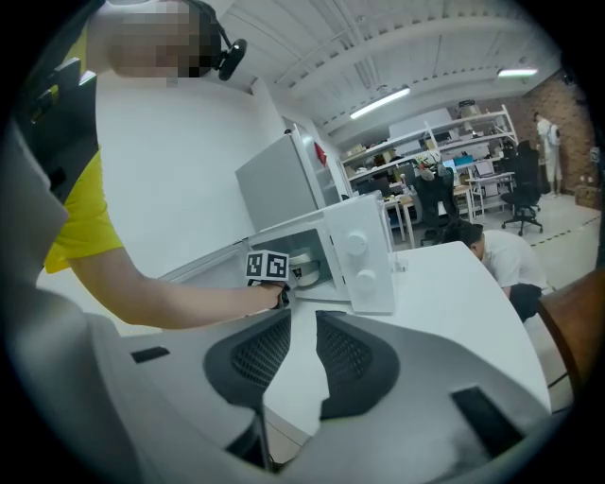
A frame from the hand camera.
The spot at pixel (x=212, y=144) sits 87.7cm from the camera.
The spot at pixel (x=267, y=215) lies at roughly 88.2cm from the camera.
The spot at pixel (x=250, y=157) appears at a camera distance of 115.0cm.
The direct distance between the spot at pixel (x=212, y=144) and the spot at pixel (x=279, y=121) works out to 75.3cm.
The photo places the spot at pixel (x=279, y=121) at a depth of 122.6cm.
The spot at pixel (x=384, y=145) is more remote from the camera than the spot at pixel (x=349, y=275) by 193.1cm.
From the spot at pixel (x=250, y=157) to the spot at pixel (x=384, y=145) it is 250.1cm.
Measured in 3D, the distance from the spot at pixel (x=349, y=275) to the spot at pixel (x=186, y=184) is 103.7cm.
